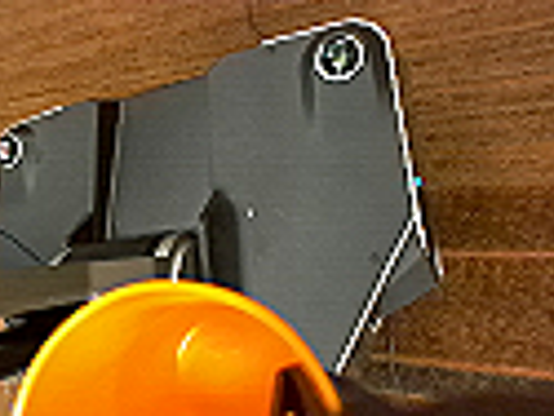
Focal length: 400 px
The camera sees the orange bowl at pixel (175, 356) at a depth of 15.8 cm.
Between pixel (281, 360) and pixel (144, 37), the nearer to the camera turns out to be pixel (281, 360).
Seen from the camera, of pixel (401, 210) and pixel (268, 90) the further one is pixel (268, 90).
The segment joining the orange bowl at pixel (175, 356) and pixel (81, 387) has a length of 3.7 cm.
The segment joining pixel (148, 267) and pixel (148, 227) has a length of 19.1 cm.
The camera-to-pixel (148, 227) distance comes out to 55.1 cm.
